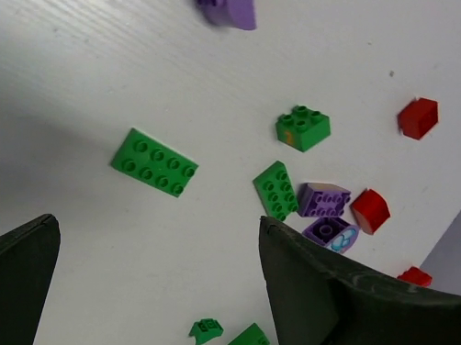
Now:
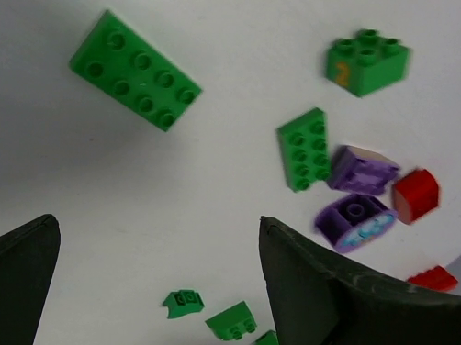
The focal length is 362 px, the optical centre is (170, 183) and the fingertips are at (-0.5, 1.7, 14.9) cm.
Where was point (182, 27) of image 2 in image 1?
[179, 128]
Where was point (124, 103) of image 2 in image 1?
[149, 183]
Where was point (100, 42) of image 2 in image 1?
[131, 149]
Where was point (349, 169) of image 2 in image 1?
[311, 200]
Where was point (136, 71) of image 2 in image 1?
[155, 162]
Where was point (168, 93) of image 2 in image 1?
[177, 172]
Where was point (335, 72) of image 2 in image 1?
[284, 136]
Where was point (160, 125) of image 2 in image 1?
[173, 193]
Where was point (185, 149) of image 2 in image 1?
[192, 206]
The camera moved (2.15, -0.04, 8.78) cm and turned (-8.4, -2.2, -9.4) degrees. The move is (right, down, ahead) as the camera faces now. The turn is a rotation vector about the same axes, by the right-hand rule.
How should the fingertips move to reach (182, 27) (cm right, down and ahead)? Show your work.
Same point in image 1: (179, 128)
Lens distortion: small
With the camera's turn undone = (179, 128) rotated by (8.4, 2.2, 9.4) degrees = (207, 76)
Parallax in y = 76 - 27 = 49 px
Pixels from centre = 76 - 183 = -107 px
Depth = (focal length * move down - pixels from centre * move ahead) / parallax = (362 * (-0.04) - (-107) * 8.78) / 49 = (-14.48 - (-939.46)) / 49 = 924.98 / 49 = 18.9 cm
Right of the camera = (x - centre x) * depth / focal length = (182 - 170) * 18.9 / 362 = 0.6 cm
Down from the camera = (y - centre y) * depth / focal length = (27 - 183) * 18.9 / 362 = -8.1 cm
Offset = (right, down, depth) - fingertips = (0.6, -8.1, 18.9) - (-0.5, 1.7, 14.9) = (1.1, -9.8, 4.0) cm
Would closing now pinch that exact spot? no
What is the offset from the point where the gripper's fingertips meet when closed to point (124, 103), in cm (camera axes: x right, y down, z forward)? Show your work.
Same point in image 1: (149, 183)
Lens distortion: small
With the camera's turn undone = (149, 183) rotated by (8.4, 2.2, 9.4) degrees = (167, 127)
Parallax in x = 167 - 124 = 43 px
Pixels from centre = 167 - 170 = -3 px
Depth = (focal length * move right - pixels from centre * move ahead) / parallax = (362 * 2.15 - (-3) * 8.78) / 43 = (778.3 - (-26.34)) / 43 = 804.64 / 43 = 18.7 cm
Right of the camera = (x - centre x) * depth / focal length = (124 - 170) * 18.7 / 362 = -2.4 cm
Down from the camera = (y - centre y) * depth / focal length = (103 - 183) * 18.7 / 362 = -4.1 cm
Offset = (right, down, depth) - fingertips = (-2.4, -4.1, 18.7) - (-0.5, 1.7, 14.9) = (-1.9, -5.8, 3.8) cm
Would closing now pinch that exact spot? no
